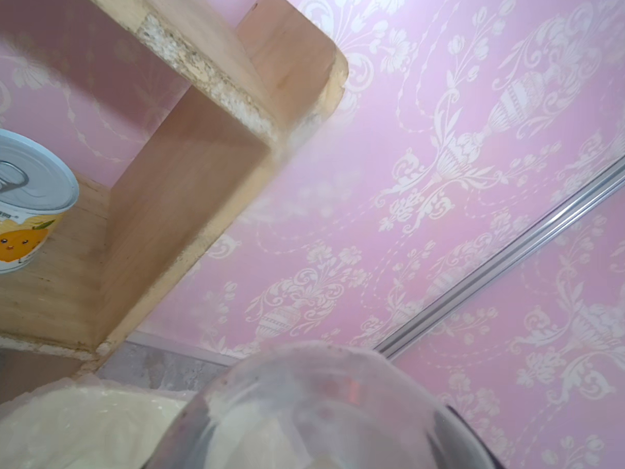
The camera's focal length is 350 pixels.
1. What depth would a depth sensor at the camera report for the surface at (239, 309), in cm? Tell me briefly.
It's about 64.0 centimetres away.
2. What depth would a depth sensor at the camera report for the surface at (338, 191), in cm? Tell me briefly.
It's about 54.1 centimetres away.
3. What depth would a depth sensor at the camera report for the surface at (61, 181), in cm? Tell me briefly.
It's about 26.6 centimetres away.
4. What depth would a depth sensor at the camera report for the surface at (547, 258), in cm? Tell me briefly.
It's about 73.7 centimetres away.
